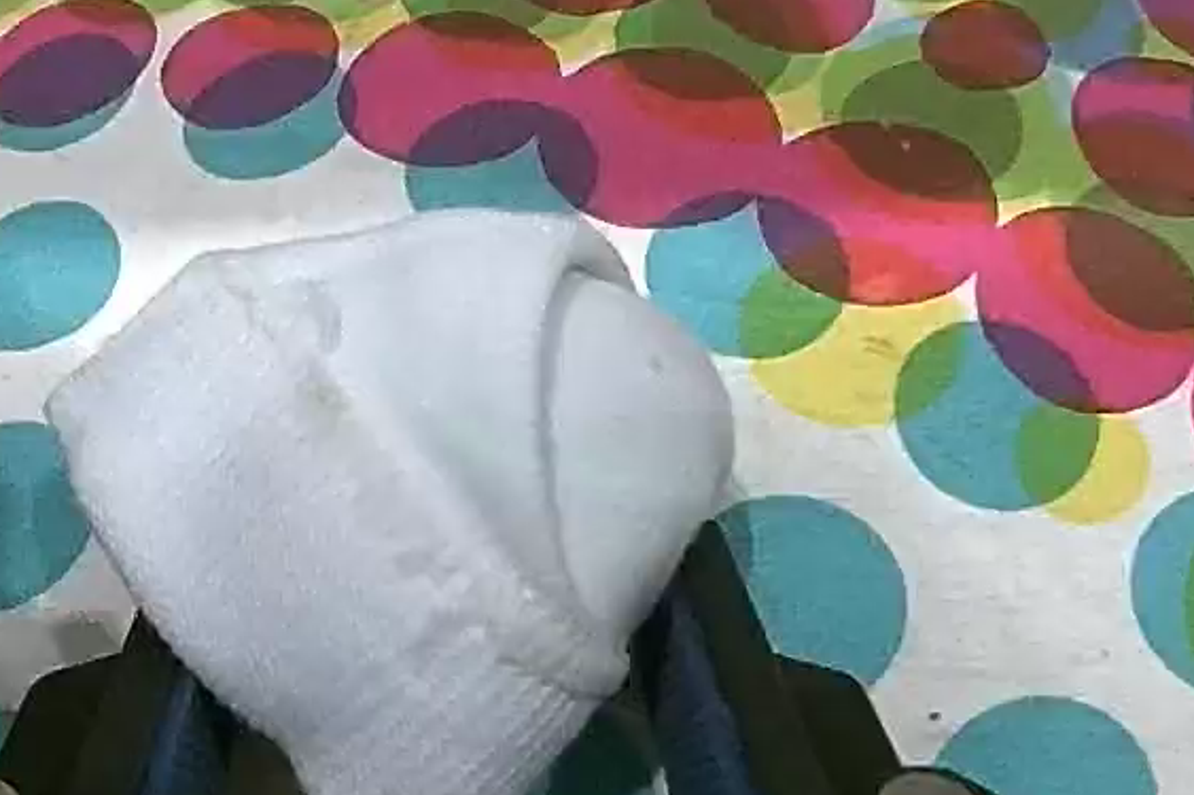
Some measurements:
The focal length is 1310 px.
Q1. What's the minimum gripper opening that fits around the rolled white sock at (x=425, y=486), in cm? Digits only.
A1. 4.3

